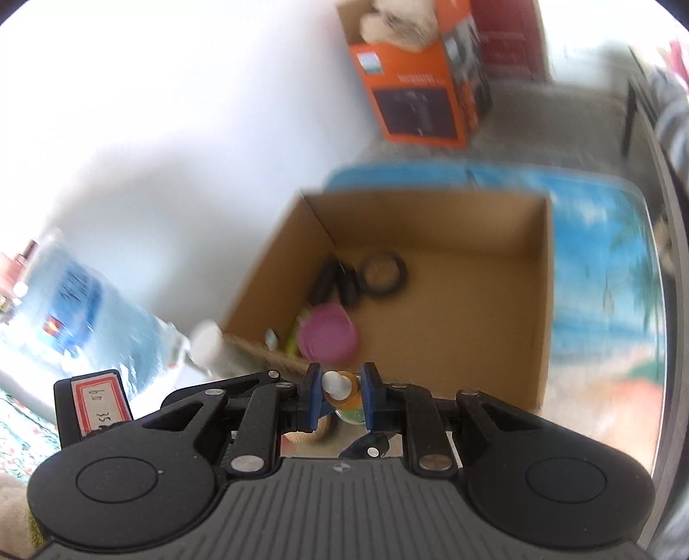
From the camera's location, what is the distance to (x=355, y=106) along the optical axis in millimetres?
1357

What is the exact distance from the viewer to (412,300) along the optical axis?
1.308 ft

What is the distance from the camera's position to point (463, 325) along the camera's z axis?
356 mm

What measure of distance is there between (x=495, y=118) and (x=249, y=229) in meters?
1.251

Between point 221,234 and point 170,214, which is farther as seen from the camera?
point 221,234

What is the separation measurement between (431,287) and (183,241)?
0.830 meters

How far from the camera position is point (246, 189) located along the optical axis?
1.064 metres

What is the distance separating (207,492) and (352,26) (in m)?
1.495

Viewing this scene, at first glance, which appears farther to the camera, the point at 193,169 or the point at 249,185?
the point at 249,185

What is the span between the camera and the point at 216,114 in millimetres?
852

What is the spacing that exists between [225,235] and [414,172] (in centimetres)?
75.3

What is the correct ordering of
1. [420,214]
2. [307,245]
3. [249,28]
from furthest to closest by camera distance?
[249,28] > [307,245] > [420,214]

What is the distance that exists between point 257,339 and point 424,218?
249 millimetres

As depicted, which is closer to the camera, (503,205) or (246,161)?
(503,205)

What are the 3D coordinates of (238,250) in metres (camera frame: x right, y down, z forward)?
(-0.393, -0.155, 1.123)

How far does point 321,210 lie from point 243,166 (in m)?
0.746

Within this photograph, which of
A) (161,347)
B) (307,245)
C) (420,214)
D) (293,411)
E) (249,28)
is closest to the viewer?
(293,411)

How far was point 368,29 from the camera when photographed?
37.55 inches

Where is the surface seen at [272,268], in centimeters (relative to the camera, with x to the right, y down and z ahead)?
(-8.9, -3.0, 38.5)

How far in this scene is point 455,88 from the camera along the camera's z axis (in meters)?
1.050

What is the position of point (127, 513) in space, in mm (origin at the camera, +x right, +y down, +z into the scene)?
(-37, 38, 35)

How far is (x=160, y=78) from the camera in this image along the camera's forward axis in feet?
2.131

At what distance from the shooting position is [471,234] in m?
0.360
